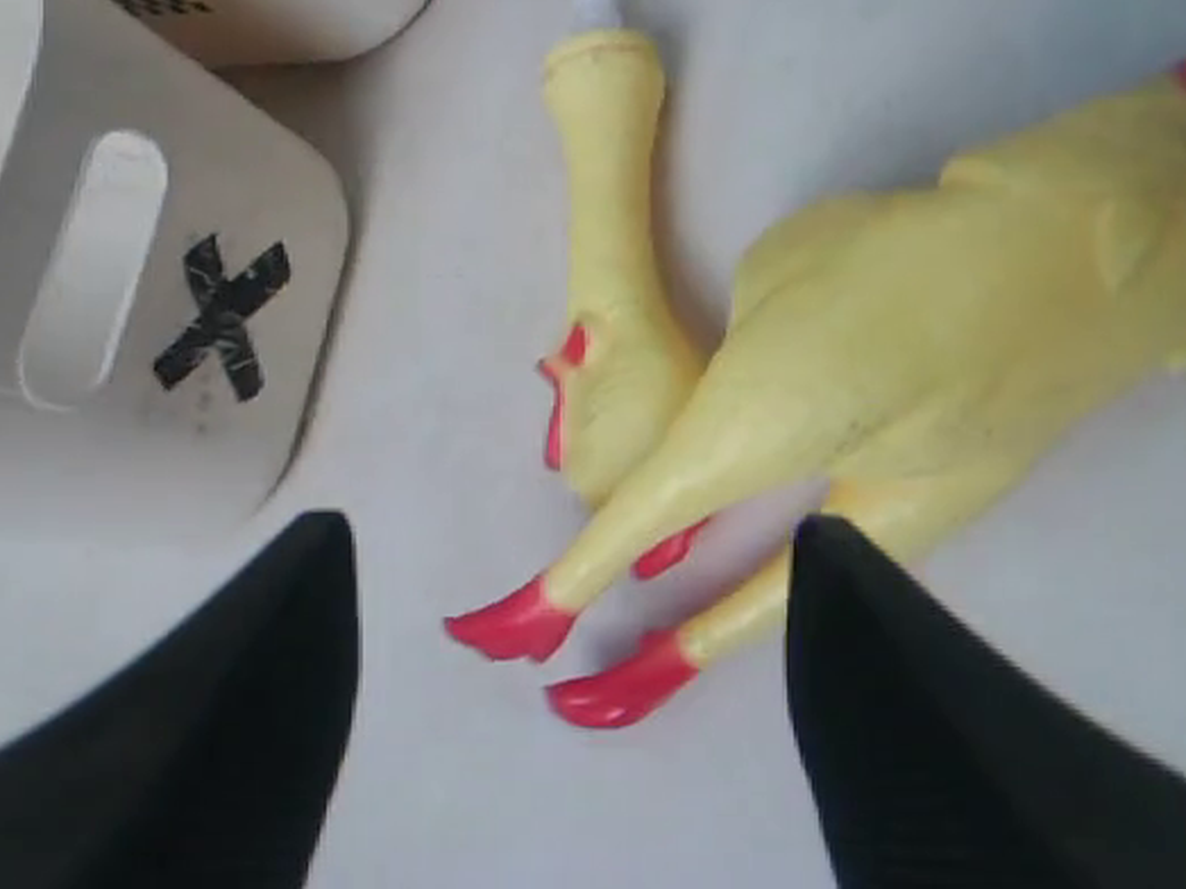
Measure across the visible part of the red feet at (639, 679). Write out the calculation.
Actual span ≈ 3.7 cm
Edges: (565, 720), (682, 656)
Span in pixels = √((682 − 565)² + (720 − 656)²) = 133 px
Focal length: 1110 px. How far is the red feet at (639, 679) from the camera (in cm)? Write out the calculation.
Distance from the camera = focal length × actual span ÷ span in pixels = 1110 × 3.7 ÷ 133 = 30.9 cm
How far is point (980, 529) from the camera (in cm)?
28.7
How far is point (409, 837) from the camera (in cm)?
34.1
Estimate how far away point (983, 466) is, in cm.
25.6
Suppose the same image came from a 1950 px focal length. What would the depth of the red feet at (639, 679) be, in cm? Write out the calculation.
Distance from the camera = focal length × actual span ÷ span in pixels = 1950 × 3.7 ÷ 133 = 54.2 cm
